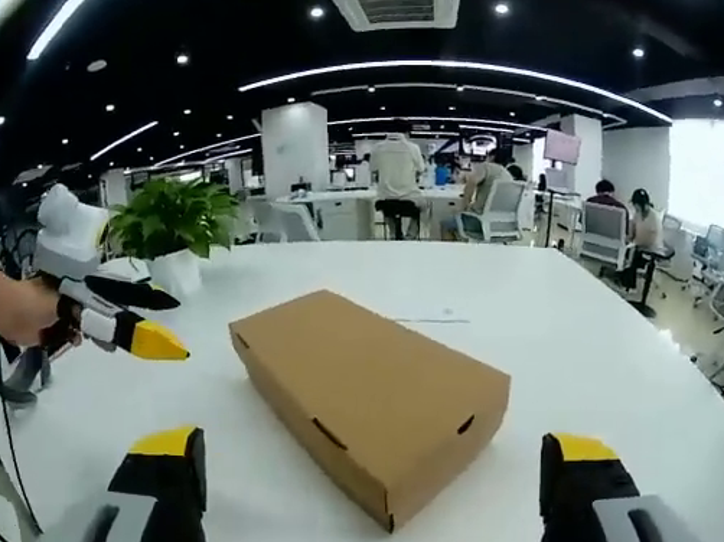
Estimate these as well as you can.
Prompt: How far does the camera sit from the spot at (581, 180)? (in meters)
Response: 4.713 m

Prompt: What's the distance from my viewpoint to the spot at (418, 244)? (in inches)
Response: 41.9 in

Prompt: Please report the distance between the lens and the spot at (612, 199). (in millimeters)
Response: 2096 mm

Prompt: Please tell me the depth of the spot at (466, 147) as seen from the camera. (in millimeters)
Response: 3137 mm

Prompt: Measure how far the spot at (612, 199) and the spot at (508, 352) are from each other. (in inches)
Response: 112.0 in

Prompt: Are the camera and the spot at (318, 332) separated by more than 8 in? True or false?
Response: True

